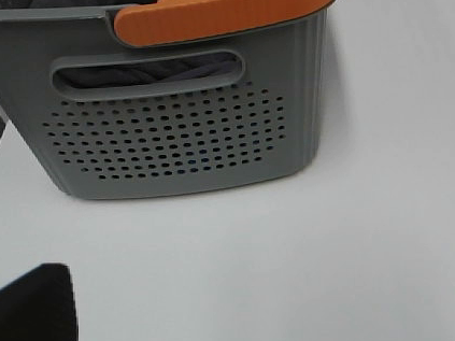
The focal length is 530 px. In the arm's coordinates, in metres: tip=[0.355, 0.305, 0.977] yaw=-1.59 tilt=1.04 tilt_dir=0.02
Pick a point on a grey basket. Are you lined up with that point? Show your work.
Grey basket: pixel (37, 110)
Going straight down, the gripper lands: below the image
Gap right in the image ≈ -0.171 m
Gap up in the image ≈ 0.201 m
Image right, in the arm's axes = (cos(yaw), sin(yaw)) = (cos(-1.59), sin(-1.59)) = (-0.019, -1.000)
Image up, in the arm's axes = (-sin(yaw), cos(yaw)) = (1.000, -0.019)
Move = gap right × image right + gap up × image up = -0.171 × (-0.019, -1.000) + 0.201 × (1.000, -0.019) = (0.204, 0.167) m
Goal = tip + move = (0.355, 0.305) + (0.204, 0.167) = (0.559, 0.472) m
Length of the move = √(0.204² + 0.167²) = 0.264 m
Lined up (within 0.02 m)? 0.264 ≥ 0.02, so no
